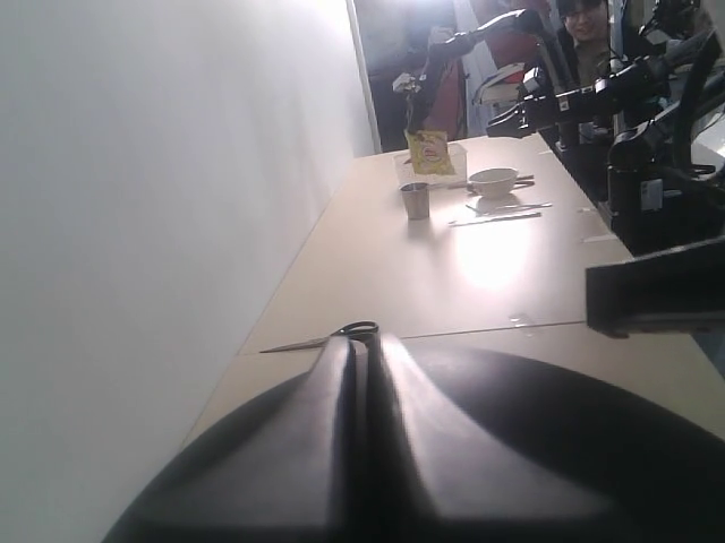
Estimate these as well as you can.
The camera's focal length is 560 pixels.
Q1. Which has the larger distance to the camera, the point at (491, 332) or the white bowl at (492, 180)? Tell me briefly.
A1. the white bowl at (492, 180)

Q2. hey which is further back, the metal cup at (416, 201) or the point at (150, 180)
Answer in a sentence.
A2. It would be the metal cup at (416, 201).

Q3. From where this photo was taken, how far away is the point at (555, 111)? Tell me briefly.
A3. Looks like 1.096 metres.

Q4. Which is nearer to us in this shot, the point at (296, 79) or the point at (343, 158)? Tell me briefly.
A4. Should be the point at (296, 79).

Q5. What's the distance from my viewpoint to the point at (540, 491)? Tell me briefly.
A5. Around 0.061 metres.

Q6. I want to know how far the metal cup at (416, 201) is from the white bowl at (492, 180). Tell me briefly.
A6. Around 0.229 metres, point to point.

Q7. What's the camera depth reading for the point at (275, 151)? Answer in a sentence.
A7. I'd say 1.078 metres.

